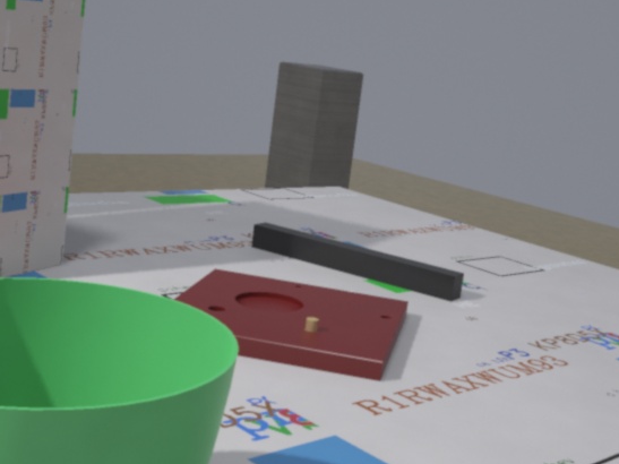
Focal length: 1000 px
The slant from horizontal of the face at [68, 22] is 90°.
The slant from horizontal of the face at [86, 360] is 81°.
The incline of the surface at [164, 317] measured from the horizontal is 85°.
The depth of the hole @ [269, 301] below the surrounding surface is 0.4 cm.
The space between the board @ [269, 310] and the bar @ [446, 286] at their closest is 7.0 cm.
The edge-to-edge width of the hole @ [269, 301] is 4.6 cm.
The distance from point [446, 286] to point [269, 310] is 17.3 cm.
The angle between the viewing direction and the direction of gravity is 78°.
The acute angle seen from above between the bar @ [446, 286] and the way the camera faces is 58°.
